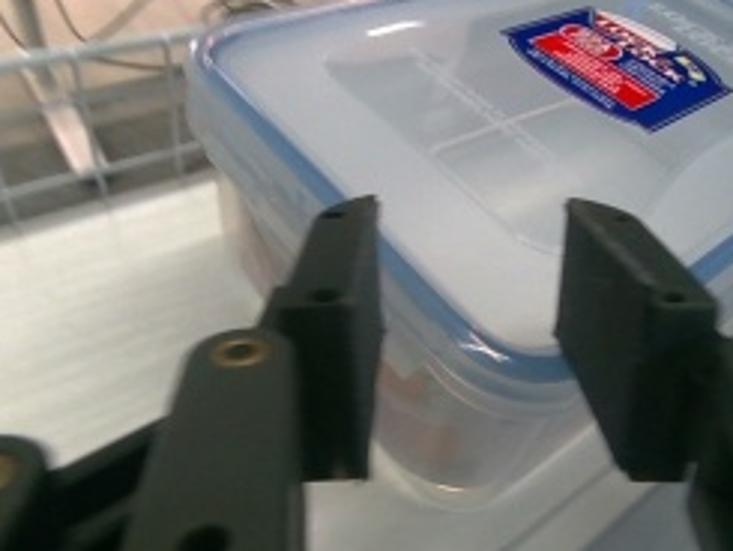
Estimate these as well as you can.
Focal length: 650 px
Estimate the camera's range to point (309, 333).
~3.2 inches
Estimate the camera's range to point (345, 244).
~3.6 inches
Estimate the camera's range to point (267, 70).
~6.7 inches
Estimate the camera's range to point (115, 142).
~59.6 inches
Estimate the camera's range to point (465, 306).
~4.4 inches
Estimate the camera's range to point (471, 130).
~6.6 inches
